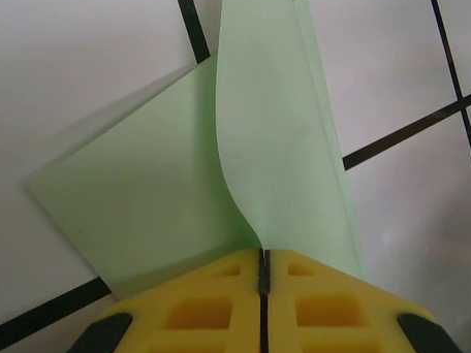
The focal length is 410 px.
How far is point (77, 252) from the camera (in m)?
0.077
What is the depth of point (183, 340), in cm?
5.7
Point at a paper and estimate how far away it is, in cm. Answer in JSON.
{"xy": [201, 177], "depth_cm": 9.0}
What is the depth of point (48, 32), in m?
0.078
